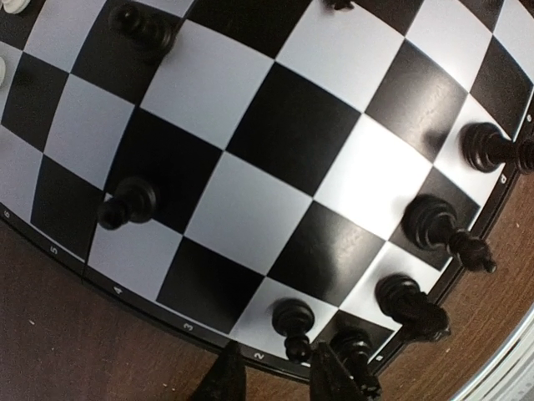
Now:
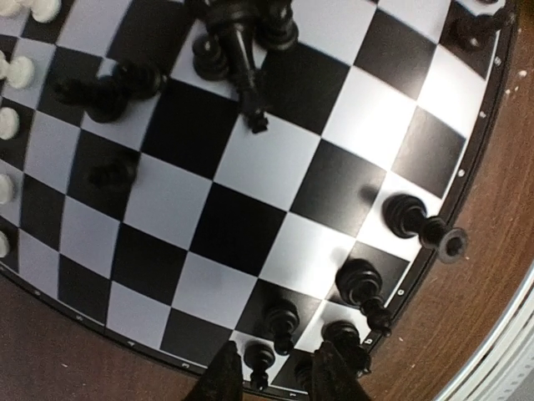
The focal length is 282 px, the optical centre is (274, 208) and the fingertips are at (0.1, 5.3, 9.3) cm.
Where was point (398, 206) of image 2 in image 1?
[479, 132]
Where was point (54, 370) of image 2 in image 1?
[19, 329]
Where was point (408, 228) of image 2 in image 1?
[493, 157]
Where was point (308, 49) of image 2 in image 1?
out of view
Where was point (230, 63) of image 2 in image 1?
out of view
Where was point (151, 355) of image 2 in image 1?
[143, 310]
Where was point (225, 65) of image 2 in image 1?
out of view
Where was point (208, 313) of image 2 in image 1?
[231, 249]
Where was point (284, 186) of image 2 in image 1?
[362, 82]
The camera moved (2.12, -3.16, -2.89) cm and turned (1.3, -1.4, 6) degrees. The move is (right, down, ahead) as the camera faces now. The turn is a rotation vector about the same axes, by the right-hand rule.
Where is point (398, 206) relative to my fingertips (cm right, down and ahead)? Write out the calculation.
Match in image 1: (479, 132)
Lens distortion: too large to triangulate
Depth by eye ≈ 10.7 cm
Right of the camera ≈ 5.0 cm
Down from the camera ≈ -0.1 cm
Offset = (right, down, depth) − fingertips = (5.0, -0.1, 10.7) − (0.1, 5.3, 9.3) = (4.9, -5.4, 1.4) cm
If I closed now, would that point be between the fingertips? no
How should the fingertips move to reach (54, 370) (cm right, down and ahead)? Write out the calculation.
Match in image 1: (19, 329)
Lens distortion: too large to triangulate
Depth by eye ≈ 15.3 cm
Right of the camera ≈ -17.8 cm
Down from the camera ≈ 13.1 cm
Offset = (right, down, depth) − fingertips = (-17.8, 13.1, 15.3) − (0.1, 5.3, 9.3) = (-17.9, 7.8, 6.0) cm
If I closed now, would that point be between the fingertips? no
